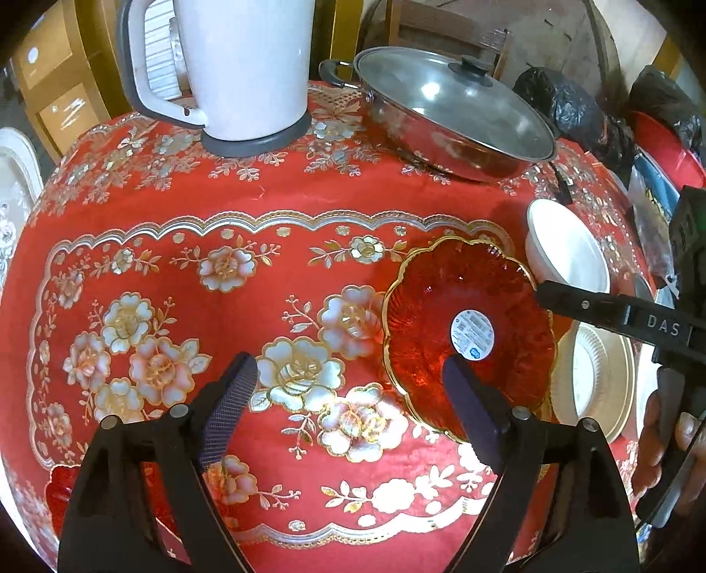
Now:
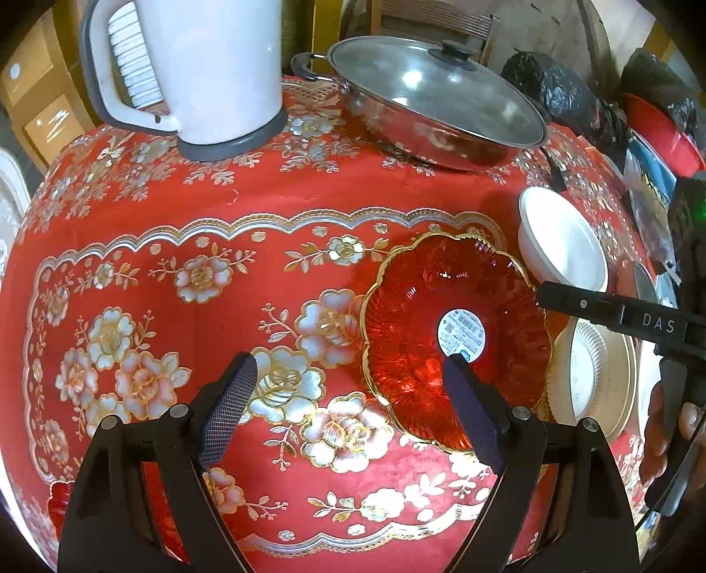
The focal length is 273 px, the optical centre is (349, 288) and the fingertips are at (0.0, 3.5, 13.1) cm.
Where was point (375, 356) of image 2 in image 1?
[394, 349]
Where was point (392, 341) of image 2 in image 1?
[410, 336]
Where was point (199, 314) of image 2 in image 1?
[221, 303]
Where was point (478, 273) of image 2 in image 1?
[490, 276]
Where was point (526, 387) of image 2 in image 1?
[530, 385]
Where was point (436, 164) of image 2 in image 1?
[452, 173]
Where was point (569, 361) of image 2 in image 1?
[571, 363]
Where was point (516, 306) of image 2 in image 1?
[523, 309]
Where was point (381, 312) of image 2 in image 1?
[400, 309]
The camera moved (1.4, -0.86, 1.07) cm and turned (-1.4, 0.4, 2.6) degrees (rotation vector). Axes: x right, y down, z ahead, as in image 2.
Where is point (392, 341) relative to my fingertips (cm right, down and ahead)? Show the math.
Same point in image 1: (410, 336)
Lens distortion: small
Without the rotation = (410, 336) rotated by (1.4, -0.4, -2.6) degrees = (410, 326)
Shift in x = 410 - 392 = 18 px
Pixels from centre = 410 - 349 = 61 px
Depth = (focal length * move right - pixels from centre * move ahead) / shift = (273 * 1.4 - 61 * 1.07) / 18 = (382.2 - 65.27) / 18 = 316.93 / 18 = 17.6 cm
Right of the camera = (x - centre x) * depth / focal length = (392 - 349) * 17.6 / 273 = 2.8 cm
Down from the camera = (y - centre y) * depth / focal length = (341 - 288) * 17.6 / 273 = 3.4 cm
From the fingertips = (right, down, depth) - fingertips = (2.8, 3.4, 17.6) - (0.0, 3.5, 13.1) = (2.8, -0.1, 4.5) cm
Between the fingers? no
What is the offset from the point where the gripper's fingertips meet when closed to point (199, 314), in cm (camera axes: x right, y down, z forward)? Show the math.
Same point in image 1: (221, 303)
Lens distortion: too large to triangulate
Depth by eye: about 18.2 cm
Right of the camera: about -11.3 cm
Down from the camera: about 1.9 cm
From the fingertips = (right, down, depth) - fingertips = (-11.3, 1.9, 18.2) - (0.0, 3.5, 13.1) = (-11.3, -1.6, 5.1) cm
Between the fingers? no
